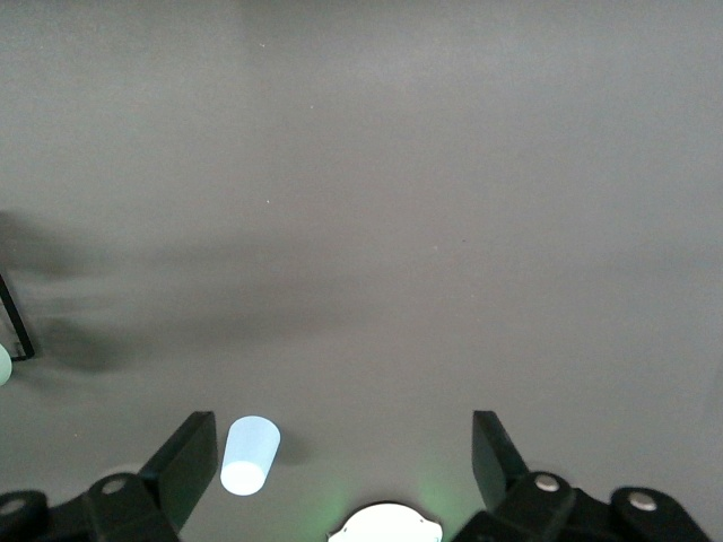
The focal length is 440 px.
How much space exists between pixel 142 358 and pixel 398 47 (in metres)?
0.51

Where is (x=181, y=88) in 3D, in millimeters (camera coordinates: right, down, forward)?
(-203, -204, 481)

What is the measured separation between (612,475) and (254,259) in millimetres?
677

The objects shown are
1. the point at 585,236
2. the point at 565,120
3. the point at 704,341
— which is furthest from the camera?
the point at 704,341

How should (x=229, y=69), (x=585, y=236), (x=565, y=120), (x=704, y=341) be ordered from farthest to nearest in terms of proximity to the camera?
(x=704, y=341) → (x=585, y=236) → (x=565, y=120) → (x=229, y=69)

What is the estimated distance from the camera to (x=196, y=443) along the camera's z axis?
0.445ft

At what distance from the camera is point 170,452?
0.12 metres

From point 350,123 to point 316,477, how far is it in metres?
0.53

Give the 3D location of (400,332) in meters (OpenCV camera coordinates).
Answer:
(0.050, 0.082, 0.603)

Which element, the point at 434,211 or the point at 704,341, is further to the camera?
the point at 704,341

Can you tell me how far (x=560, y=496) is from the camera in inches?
3.90

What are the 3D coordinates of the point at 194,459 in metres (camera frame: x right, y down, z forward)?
(-0.053, 0.058, 0.135)

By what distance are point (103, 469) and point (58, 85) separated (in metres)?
0.54

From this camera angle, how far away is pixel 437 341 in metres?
0.61

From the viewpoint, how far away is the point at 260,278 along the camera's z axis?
56.4 cm

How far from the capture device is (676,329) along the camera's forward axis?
626 mm

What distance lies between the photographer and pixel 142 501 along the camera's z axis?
0.337 feet

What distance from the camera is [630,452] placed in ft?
2.31

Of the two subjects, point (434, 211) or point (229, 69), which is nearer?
point (229, 69)

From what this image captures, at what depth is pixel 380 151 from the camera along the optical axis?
0.52 metres

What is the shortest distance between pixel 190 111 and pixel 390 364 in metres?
0.41

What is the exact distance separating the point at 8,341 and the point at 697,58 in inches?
36.37

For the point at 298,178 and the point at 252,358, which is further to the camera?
the point at 252,358
